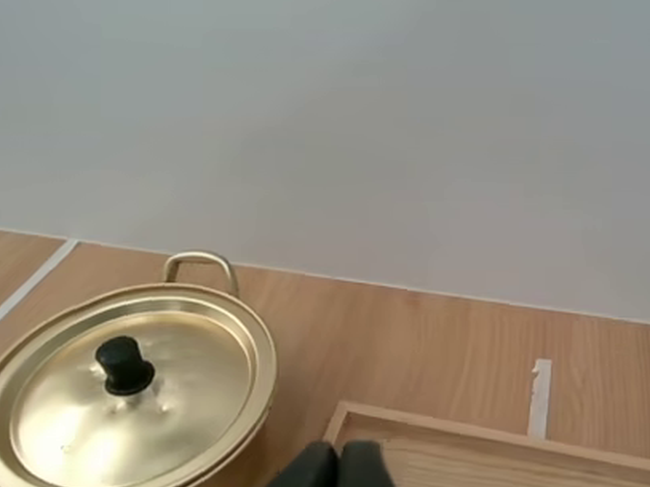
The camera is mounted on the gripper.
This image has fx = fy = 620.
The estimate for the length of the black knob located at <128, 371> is 3.3 cm.
